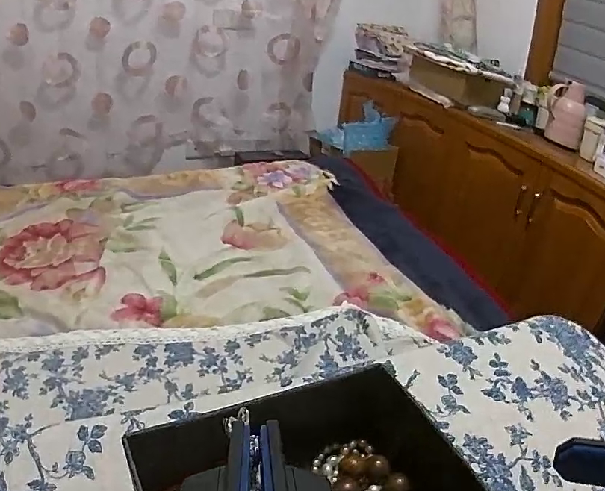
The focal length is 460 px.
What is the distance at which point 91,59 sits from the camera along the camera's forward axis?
1.58 metres

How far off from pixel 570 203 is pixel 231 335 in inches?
43.44

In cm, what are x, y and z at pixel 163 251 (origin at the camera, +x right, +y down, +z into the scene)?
(-28.3, 0.9, 91.6)

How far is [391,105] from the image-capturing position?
74.21 inches

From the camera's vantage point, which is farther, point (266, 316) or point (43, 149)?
point (43, 149)

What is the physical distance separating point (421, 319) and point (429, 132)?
1.10 m

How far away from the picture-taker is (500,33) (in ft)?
5.79

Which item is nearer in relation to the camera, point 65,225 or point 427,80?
point 65,225

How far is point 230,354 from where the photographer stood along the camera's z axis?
644mm

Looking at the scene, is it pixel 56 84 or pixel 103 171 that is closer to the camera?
pixel 56 84

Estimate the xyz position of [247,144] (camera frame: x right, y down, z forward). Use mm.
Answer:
(-242, -467, 2065)

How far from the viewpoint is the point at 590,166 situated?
4.244 feet

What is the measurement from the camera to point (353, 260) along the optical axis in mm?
974

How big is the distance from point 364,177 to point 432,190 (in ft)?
1.51

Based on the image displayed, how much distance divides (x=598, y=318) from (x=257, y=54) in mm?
1636

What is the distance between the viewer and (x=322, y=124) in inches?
87.12

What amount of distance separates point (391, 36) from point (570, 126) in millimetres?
936

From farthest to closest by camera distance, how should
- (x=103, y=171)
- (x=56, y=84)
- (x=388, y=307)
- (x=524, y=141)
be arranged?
(x=103, y=171), (x=56, y=84), (x=524, y=141), (x=388, y=307)

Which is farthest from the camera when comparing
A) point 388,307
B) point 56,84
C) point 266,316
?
point 56,84

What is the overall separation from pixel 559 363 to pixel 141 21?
5.981ft

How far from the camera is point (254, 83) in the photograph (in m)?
1.94

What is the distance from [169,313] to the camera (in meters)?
0.74

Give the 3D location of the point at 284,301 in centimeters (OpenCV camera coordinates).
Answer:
(-3.1, 9.9, 81.3)
